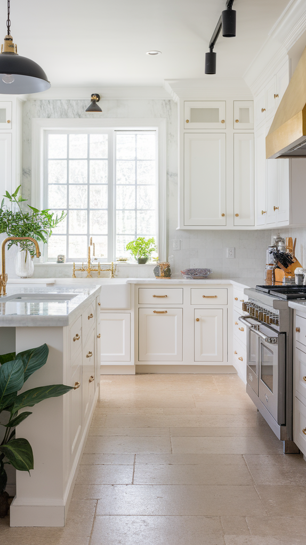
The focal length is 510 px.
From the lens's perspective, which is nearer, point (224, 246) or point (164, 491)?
point (164, 491)

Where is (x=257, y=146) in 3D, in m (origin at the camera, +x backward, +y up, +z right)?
(-4.85, 1.19, 0.99)

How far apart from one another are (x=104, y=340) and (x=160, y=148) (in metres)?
2.10

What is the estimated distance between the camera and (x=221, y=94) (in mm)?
5022

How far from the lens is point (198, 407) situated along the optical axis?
385cm

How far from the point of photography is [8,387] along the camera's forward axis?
81.2 inches

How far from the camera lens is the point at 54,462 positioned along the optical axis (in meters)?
2.17

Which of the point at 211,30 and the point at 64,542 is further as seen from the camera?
the point at 211,30

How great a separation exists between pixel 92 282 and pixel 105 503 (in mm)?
2844

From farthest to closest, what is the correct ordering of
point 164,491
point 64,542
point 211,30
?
point 211,30
point 164,491
point 64,542

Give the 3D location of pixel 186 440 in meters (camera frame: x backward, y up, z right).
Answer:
(-3.19, -1.04, 0.21)

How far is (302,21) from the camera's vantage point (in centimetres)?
337

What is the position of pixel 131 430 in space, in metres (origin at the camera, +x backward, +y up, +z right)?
(-3.37, -1.03, -0.14)

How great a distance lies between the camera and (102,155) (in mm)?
5521

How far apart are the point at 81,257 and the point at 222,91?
223 cm

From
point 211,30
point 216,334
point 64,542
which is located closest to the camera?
point 64,542

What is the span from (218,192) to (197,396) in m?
2.02

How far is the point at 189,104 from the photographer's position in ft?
16.5

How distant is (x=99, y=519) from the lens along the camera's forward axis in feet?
7.44

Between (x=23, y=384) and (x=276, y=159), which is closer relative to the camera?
(x=23, y=384)

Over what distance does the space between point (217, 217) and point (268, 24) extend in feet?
6.19

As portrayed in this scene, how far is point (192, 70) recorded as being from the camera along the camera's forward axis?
4.72 metres

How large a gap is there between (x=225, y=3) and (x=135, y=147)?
7.52ft
